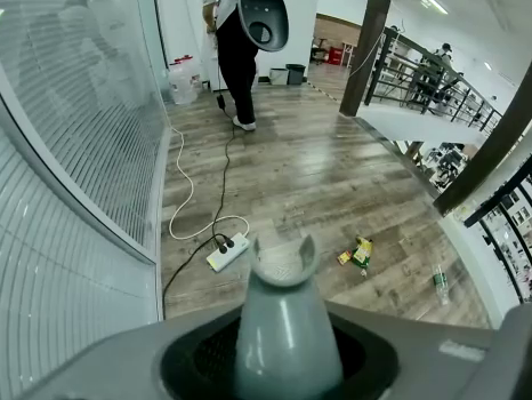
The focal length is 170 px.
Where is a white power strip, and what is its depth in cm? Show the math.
Pixel: (217, 258)
Endpoints: (212, 265), (245, 238)
Apparent size = sqrt((245 - 212)^2 + (265 - 238)^2) = 43 px
Real size: about 19.7 cm
Depth = focal length * real size / apparent size = 170 * 19.7 / 43 = 77.9 cm
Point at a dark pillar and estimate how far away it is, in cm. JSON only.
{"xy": [354, 82], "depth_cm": 142.5}
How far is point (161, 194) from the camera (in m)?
0.959
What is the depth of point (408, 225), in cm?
91.6
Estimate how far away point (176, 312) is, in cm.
62.5
